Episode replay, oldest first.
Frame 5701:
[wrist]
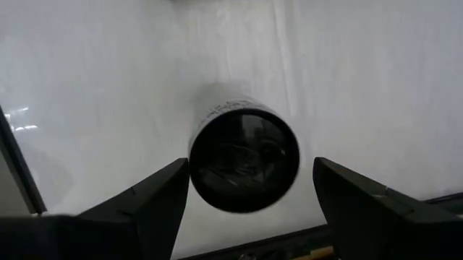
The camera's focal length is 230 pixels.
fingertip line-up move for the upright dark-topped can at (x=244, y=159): Left: 4 millimetres, up: 5 millimetres.
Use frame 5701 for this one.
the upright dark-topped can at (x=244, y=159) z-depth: 108 millimetres.
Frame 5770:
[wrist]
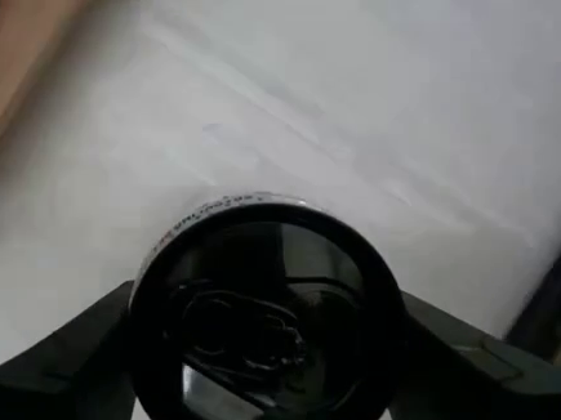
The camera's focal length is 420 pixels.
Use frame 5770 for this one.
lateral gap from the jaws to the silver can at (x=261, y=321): Left: 3 millimetres.
